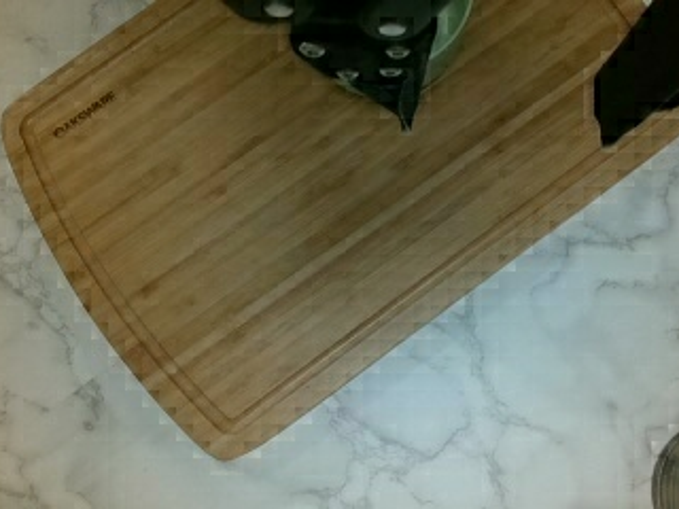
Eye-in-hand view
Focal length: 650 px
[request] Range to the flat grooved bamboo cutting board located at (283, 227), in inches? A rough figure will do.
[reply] Roughly 17 in.
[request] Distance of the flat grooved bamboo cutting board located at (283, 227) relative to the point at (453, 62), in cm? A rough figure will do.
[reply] approx 17 cm
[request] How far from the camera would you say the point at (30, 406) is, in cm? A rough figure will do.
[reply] The point at (30, 406) sits about 45 cm away.
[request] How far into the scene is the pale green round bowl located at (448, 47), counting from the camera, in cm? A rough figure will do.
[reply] Roughly 42 cm from the viewpoint.
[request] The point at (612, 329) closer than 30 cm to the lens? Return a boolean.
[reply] false
